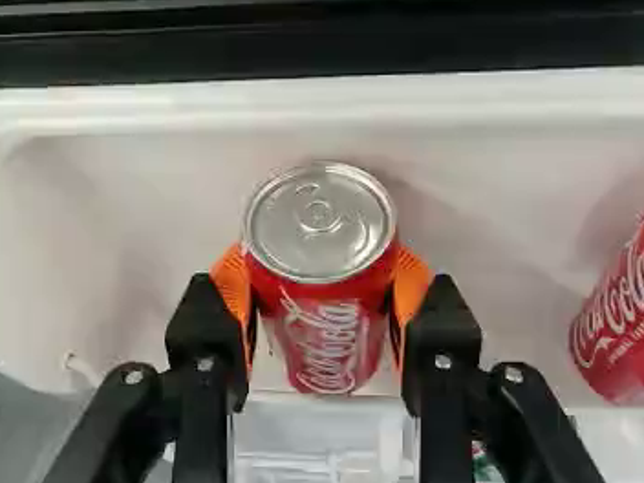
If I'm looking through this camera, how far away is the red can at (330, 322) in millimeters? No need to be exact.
approximately 157 mm

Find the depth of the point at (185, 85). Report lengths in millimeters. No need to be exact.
approximately 141 mm

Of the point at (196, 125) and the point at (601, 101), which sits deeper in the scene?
the point at (196, 125)

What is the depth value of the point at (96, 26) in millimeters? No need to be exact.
approximately 129 mm

